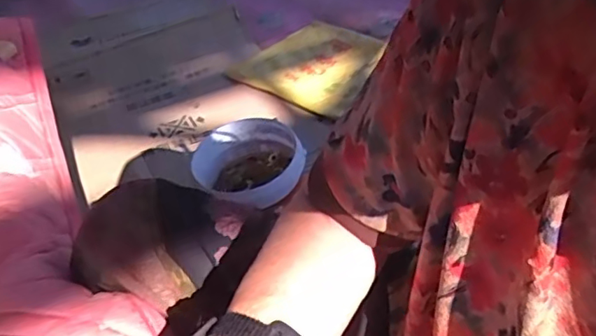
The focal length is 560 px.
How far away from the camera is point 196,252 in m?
0.457

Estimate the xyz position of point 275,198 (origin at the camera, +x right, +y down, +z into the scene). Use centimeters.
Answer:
(-4.0, 5.5, 100.8)

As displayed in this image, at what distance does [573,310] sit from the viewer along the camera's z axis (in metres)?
0.243

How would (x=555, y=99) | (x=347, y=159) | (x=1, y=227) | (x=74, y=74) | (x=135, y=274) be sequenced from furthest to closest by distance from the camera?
(x=74, y=74) > (x=1, y=227) > (x=135, y=274) > (x=347, y=159) > (x=555, y=99)

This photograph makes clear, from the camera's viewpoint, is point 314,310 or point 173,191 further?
point 173,191

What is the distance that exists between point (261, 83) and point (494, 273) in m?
1.419

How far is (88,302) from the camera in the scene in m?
0.434

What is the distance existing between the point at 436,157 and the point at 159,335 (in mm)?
271

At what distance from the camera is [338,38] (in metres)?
1.860

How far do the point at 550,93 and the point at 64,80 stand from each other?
1721mm

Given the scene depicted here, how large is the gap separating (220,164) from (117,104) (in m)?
0.621

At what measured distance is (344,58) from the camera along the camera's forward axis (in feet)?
5.755

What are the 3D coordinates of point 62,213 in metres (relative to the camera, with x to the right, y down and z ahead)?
(-0.250, 0.048, 0.594)

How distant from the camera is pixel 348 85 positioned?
162.2 cm

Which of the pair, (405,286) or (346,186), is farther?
(405,286)

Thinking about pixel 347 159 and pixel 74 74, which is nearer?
pixel 347 159

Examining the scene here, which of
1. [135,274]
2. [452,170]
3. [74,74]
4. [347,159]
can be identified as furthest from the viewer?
[74,74]

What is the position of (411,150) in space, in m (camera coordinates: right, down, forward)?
(0.061, -0.010, 0.299)

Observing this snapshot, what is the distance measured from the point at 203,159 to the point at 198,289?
2.274 ft

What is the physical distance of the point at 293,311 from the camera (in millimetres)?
330

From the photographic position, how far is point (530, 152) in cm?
24.0

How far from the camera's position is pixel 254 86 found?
164.6 cm

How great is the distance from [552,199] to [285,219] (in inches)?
7.33
